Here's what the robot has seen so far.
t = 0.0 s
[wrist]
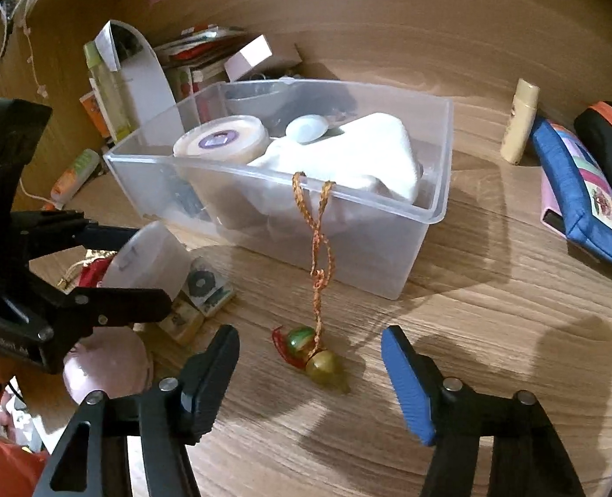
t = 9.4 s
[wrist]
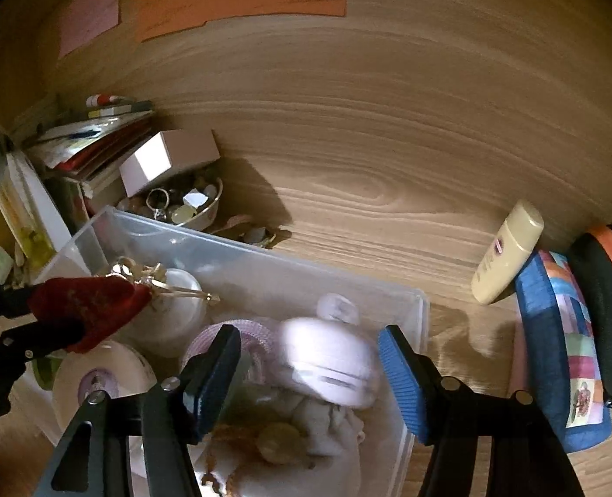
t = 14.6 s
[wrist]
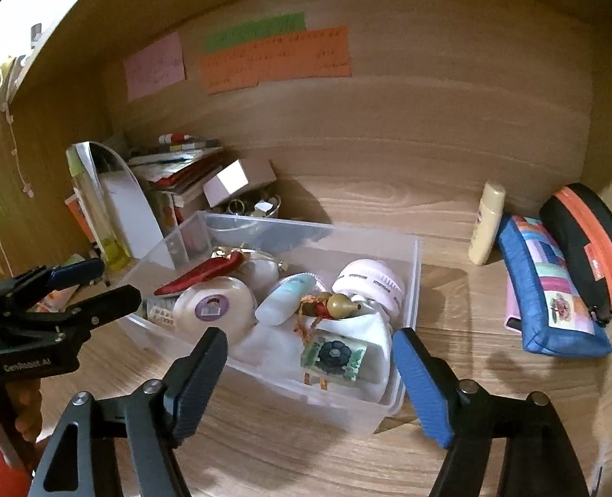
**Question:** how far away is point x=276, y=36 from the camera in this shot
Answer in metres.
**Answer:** Roughly 0.247 metres

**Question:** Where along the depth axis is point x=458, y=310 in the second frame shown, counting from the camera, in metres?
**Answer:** Roughly 0.205 metres

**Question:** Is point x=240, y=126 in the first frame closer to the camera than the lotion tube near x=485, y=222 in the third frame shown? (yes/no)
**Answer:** Yes

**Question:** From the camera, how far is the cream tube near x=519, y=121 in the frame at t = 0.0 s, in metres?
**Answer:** Roughly 0.188 metres

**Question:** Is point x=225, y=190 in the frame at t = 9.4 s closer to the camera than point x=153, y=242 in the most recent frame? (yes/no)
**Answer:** Yes

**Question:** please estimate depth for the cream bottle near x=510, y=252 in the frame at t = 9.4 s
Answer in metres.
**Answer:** Roughly 0.167 metres

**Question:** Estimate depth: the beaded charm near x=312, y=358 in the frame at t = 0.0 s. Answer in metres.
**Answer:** Roughly 0.116 metres

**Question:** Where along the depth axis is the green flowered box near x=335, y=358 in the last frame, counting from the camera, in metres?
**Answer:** Roughly 0.142 metres

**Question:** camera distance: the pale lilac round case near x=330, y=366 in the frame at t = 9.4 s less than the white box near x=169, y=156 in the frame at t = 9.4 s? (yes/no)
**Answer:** Yes

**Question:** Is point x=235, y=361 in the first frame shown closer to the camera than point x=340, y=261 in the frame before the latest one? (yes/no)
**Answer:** Yes

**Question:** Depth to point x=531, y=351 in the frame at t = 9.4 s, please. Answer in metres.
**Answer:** Roughly 0.134 metres

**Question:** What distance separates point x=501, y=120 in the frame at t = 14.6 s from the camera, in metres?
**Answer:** Roughly 0.218 metres

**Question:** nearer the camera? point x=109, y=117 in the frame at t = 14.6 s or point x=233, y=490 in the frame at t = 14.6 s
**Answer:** Point x=233, y=490 in the frame at t = 14.6 s

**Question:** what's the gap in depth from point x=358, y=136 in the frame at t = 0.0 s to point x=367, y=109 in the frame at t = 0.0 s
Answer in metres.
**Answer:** Roughly 0.082 metres

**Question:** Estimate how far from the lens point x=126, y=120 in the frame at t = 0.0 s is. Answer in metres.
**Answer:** Roughly 0.311 metres

